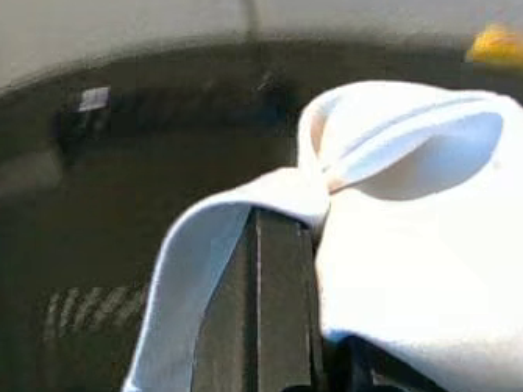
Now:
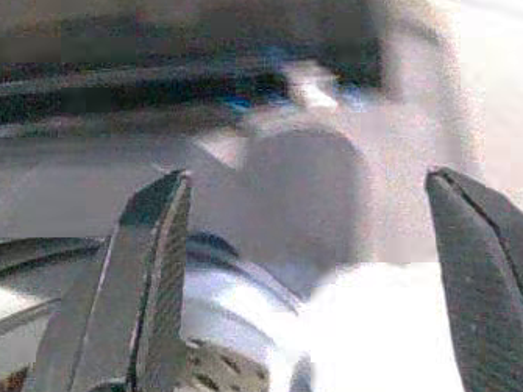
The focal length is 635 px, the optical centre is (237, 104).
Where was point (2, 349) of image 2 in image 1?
out of view
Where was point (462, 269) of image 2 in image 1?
on the gripper
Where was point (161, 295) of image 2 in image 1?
on the gripper
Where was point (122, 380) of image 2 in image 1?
on the gripper
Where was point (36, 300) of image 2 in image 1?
out of view
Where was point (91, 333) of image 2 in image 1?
on the gripper
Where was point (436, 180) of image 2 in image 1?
on the gripper
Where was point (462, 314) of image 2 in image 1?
on the gripper
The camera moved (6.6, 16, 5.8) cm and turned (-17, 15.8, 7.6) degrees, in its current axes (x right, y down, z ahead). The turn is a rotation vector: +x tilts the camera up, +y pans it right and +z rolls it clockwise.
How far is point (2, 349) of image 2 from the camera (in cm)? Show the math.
Same point in image 1: out of view, so can't triangulate
Depth: about 46.8 cm
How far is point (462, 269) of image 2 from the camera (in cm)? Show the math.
Same point in image 1: it moves with the camera, so can't triangulate
Depth: about 9.2 cm
